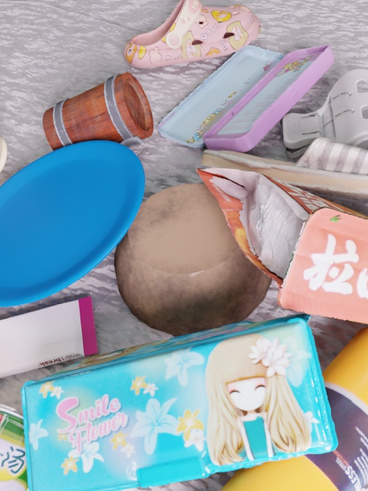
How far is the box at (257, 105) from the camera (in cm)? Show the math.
Endpoints: (158, 129), (332, 53)
Actual span ≈ 24.1 cm
Apparent span = √((332 - 158)² + (129 - 53)²) = 190 px
Focal length ≈ 630 px
Depth = focal length × actual span / apparent span = 630 × 24.1 / 190 = 79.9 cm
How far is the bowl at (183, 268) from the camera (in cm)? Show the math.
Endpoints: (150, 196), (236, 322)
Actual span ≈ 15.2 cm
Apparent span = √((236 - 150)² + (322 - 196)²) = 153 px
Depth = focal length × actual span / apparent span = 630 × 15.2 / 153 = 62.6 cm
